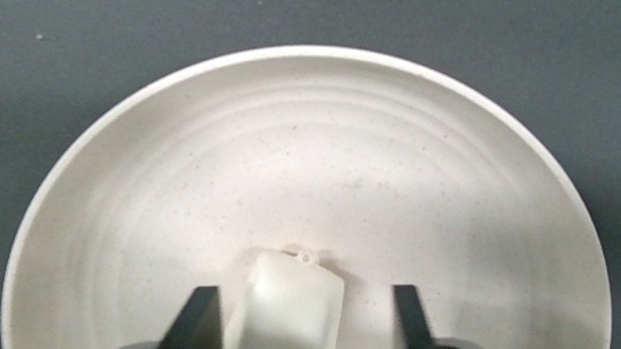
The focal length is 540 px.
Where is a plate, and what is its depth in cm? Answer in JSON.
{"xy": [361, 158], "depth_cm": 18.4}
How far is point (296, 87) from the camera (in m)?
0.17
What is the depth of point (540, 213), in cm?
17.5
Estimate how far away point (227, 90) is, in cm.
17.0
